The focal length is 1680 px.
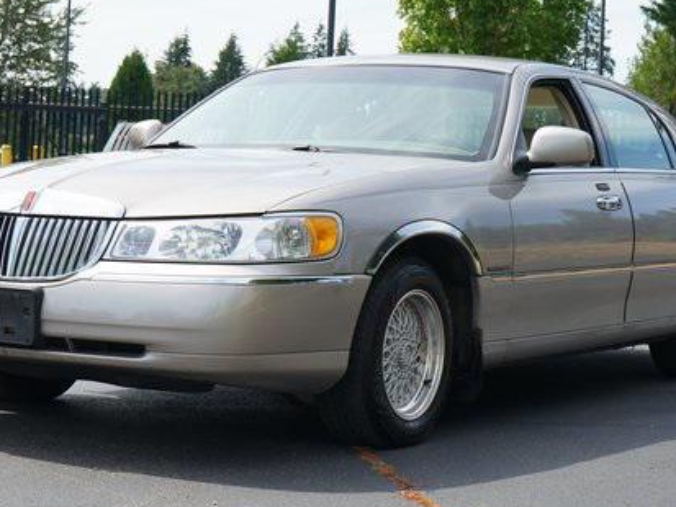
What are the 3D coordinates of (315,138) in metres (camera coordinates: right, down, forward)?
(-0.10, -0.51, 7.43)

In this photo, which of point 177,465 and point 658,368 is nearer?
point 177,465

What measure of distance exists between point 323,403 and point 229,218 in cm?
92

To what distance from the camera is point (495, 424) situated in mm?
7558

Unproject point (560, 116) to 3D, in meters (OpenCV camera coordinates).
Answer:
(1.11, -0.68, 8.34)

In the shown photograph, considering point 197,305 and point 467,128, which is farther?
point 467,128

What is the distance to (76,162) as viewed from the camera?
6.94m

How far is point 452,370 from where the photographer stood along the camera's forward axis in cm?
704

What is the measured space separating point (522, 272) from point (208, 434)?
5.03 ft

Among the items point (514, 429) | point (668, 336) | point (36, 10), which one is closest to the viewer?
point (514, 429)

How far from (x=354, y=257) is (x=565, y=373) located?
3.65 metres

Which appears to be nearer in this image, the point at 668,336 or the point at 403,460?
the point at 403,460

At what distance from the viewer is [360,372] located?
6.34 meters

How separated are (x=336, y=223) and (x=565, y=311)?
1859 mm

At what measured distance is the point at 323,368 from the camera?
618cm

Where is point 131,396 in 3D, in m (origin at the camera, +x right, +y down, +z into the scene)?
(-0.97, 0.67, 7.89)

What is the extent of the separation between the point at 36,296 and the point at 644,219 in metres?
3.52

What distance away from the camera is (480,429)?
24.3ft

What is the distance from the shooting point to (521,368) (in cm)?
973

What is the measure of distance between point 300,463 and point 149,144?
2110mm

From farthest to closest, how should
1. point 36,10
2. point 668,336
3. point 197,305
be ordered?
1. point 36,10
2. point 668,336
3. point 197,305

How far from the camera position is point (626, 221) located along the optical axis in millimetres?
8188

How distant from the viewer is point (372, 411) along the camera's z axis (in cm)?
649
